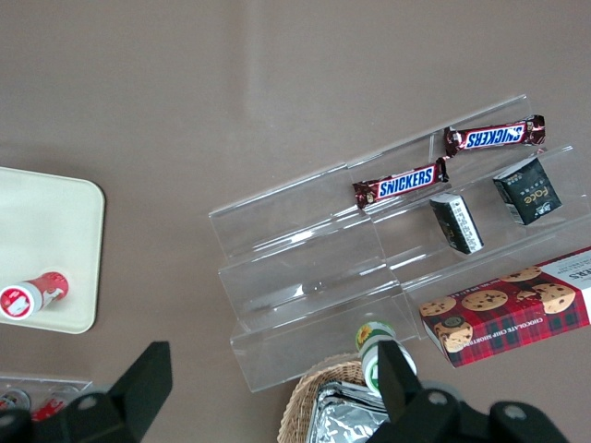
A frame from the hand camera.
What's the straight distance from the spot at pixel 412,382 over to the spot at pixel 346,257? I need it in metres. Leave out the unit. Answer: 0.396
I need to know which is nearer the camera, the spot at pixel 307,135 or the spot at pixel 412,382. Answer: spot at pixel 412,382
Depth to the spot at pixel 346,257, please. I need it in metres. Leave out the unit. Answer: 0.505
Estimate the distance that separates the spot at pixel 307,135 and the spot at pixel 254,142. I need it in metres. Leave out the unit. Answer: 0.082
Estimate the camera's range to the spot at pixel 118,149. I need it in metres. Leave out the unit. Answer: 0.571
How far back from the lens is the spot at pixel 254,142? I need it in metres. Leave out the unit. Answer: 0.568
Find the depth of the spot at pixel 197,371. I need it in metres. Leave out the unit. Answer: 0.615
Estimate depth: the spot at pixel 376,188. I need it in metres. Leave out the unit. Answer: 0.514
